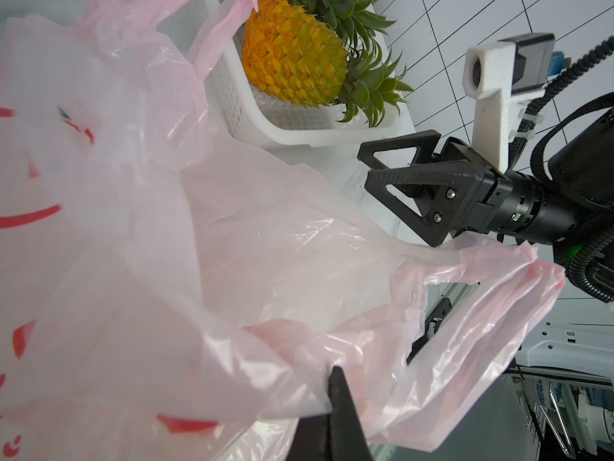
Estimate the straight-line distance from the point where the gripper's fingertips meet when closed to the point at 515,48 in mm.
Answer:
216

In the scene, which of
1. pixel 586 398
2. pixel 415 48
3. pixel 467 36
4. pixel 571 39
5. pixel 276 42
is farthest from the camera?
pixel 586 398

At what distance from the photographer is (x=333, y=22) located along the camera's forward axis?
0.336m

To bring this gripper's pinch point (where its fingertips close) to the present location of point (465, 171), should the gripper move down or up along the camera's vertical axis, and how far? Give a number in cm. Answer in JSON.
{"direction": "up", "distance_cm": 9.1}

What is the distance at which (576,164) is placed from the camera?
7.44 inches

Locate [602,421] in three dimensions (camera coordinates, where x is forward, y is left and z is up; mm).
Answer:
(899, -1117, -677)

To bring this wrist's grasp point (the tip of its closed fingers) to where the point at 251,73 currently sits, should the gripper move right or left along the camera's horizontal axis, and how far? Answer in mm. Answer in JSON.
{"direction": "left", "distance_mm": 70}

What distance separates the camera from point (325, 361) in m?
0.111

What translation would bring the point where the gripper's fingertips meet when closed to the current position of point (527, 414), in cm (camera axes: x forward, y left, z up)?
(60.3, -62.7, -44.3)

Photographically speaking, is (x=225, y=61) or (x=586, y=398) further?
(x=586, y=398)

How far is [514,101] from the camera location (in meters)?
0.174

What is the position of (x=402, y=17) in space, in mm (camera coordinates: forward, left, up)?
(648, -246, 509)

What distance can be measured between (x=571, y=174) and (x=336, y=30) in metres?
0.317

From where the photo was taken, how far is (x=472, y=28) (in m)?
0.554

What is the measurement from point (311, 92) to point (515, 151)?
0.739ft

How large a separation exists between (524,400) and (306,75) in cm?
96.3

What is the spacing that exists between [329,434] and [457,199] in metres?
0.176

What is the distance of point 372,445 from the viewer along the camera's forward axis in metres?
0.358

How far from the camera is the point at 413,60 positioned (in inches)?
25.79

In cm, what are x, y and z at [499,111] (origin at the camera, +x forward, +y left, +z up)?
(17.7, -13.8, 8.0)

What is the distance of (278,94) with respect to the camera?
0.329 meters

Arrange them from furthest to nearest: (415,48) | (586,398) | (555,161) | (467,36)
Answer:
(586,398)
(415,48)
(467,36)
(555,161)

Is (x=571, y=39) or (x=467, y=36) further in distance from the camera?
(x=467, y=36)

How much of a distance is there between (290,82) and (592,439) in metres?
1.556

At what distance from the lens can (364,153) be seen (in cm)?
25.1

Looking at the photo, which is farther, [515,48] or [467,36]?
[467,36]

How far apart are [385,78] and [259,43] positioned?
0.545ft
